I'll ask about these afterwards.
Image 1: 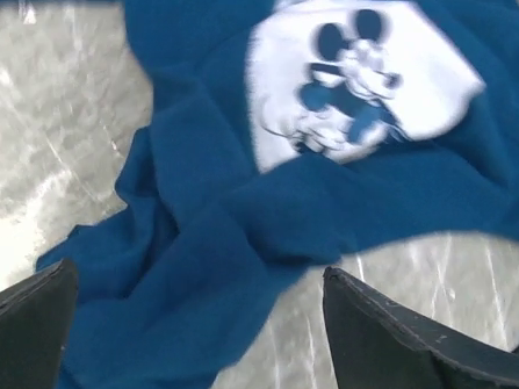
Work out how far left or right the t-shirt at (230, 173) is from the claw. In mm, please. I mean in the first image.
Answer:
right by 13
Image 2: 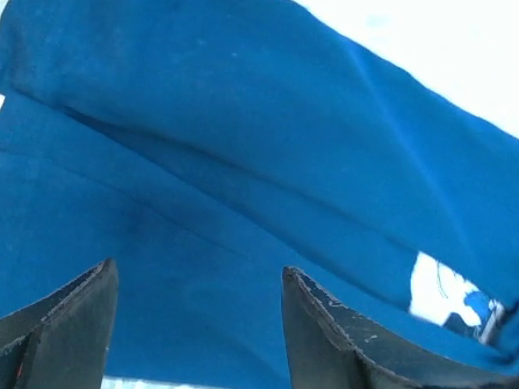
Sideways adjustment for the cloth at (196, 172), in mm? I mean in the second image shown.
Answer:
left by 6
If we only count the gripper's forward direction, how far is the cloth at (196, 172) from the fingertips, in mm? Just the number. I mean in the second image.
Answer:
91
